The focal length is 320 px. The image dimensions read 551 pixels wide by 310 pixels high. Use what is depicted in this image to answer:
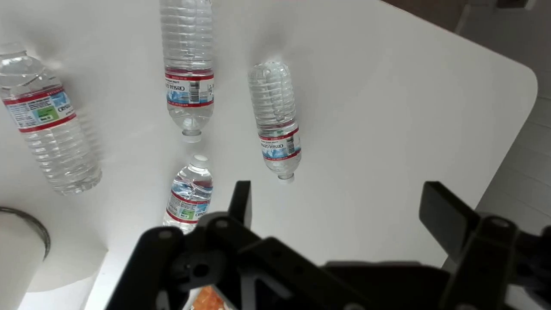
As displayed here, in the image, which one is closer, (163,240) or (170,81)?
(163,240)

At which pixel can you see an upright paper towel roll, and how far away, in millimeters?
(15,253), 439 millimeters

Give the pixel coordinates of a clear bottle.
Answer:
(47, 128)

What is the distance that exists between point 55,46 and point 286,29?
1.021 feet

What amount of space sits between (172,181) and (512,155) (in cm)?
110.7

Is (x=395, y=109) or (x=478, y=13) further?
(x=478, y=13)

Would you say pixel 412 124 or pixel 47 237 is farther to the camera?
pixel 412 124

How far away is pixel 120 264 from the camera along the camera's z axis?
1.827ft

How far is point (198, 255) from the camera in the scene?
11.1 centimetres

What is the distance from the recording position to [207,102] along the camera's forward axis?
43.7cm

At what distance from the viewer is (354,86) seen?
0.539 meters

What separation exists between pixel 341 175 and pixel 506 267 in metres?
0.521

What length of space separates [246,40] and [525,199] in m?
1.027

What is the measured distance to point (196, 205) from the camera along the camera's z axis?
0.484m

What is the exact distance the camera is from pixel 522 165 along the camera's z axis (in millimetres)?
1029

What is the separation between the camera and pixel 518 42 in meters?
1.123

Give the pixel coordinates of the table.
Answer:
[379,108]

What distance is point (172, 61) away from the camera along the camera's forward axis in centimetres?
40.3

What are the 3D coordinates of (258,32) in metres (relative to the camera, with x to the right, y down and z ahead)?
(-0.029, -0.184, 0.466)

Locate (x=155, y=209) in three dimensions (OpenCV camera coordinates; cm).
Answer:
(-20.6, 8.7, 53.3)
